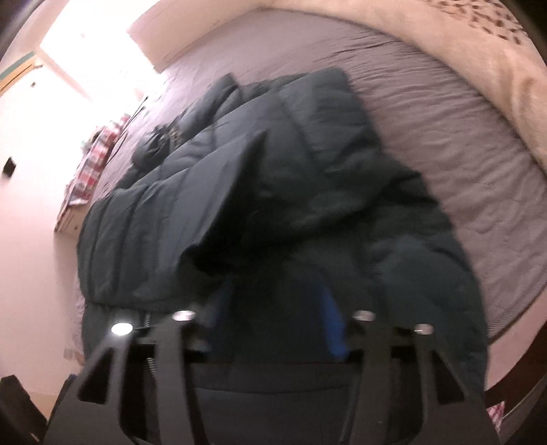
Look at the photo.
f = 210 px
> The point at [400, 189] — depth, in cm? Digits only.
13.6
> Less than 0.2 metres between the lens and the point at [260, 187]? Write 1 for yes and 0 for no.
1
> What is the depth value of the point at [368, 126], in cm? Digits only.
14.5
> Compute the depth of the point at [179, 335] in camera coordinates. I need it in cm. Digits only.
6.5
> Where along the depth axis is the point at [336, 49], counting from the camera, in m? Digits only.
0.284
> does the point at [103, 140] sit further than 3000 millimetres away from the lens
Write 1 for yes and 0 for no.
0
